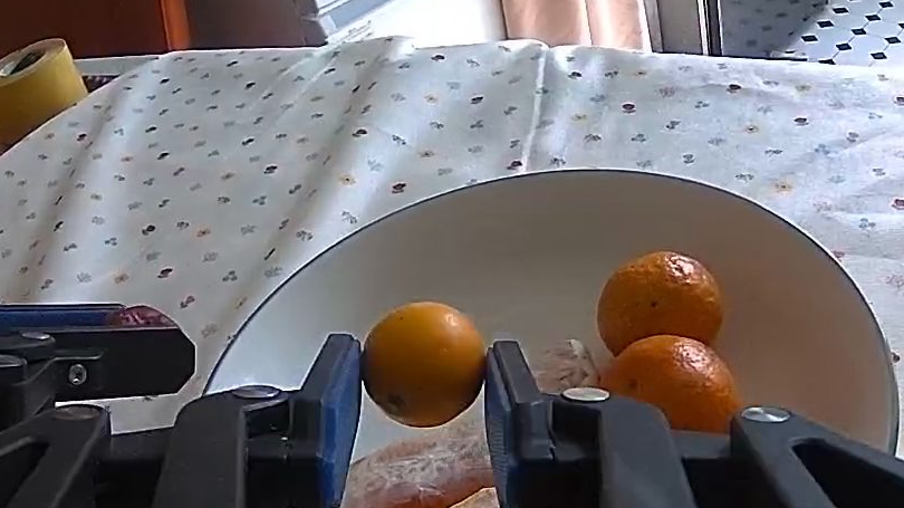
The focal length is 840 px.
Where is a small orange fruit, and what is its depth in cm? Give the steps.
Location: (661, 294)
Endpoints: (597, 307), (719, 293)
Size in pixels = √((719 - 597)² + (307 - 293)²) = 123 px
Actual size ≈ 3.9 cm
Depth = focal length × actual size / size in pixels = 840 × 3.9 / 123 = 26.6 cm
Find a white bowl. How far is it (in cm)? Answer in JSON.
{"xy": [525, 254], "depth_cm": 30.4}
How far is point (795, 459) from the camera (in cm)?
7.6
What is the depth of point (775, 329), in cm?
24.2
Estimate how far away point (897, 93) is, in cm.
37.5
